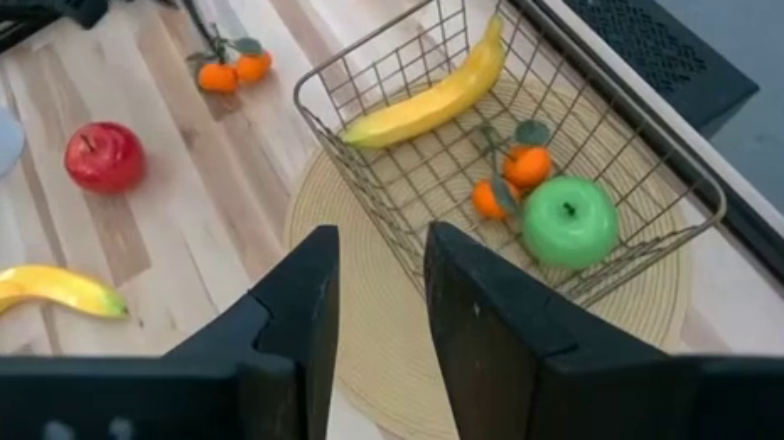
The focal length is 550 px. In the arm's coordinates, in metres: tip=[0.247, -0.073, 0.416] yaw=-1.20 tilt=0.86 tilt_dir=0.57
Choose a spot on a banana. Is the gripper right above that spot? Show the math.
Banana: pixel (397, 123)
Going straight down, the gripper lands at: (446, 389)
Error right in the image: about -0.023 m
Error up in the image: about 0.244 m
Image right, in the arm's axes = (cos(yaw), sin(yaw)) = (cos(-1.20), sin(-1.20)) = (0.362, -0.932)
Image up, in the arm's axes = (-sin(yaw), cos(yaw)) = (0.932, 0.362)
Move = error right * image right + error up * image up = -0.023 * (0.362, -0.932) + 0.244 * (0.932, 0.362) = (0.219, 0.110) m
Target = tip + move = (0.247, -0.073) + (0.219, 0.110) = (0.466, 0.037) m
Length of the move = sqrt(0.219^2 + 0.110^2) = 0.245 m
Lined up (within 0.02 m)? 0.245 >= 0.02, so no
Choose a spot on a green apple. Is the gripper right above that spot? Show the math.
Green apple: pixel (569, 211)
Going straight down, the gripper lands at: (446, 389)
Error right in the image: about 0.116 m
Error up in the image: about 0.130 m
Image right, in the arm's axes = (cos(yaw), sin(yaw)) = (cos(-1.20), sin(-1.20)) = (0.362, -0.932)
Image up, in the arm's axes = (-sin(yaw), cos(yaw)) = (0.932, 0.362)
Move = error right * image right + error up * image up = 0.116 * (0.362, -0.932) + 0.130 * (0.932, 0.362) = (0.163, -0.061) m
Target = tip + move = (0.247, -0.073) + (0.163, -0.061) = (0.410, -0.134) m
Length of the move = sqrt(0.163^2 + (-0.061)^2) = 0.174 m
Lined up (within 0.02 m)? 0.174 >= 0.02, so no
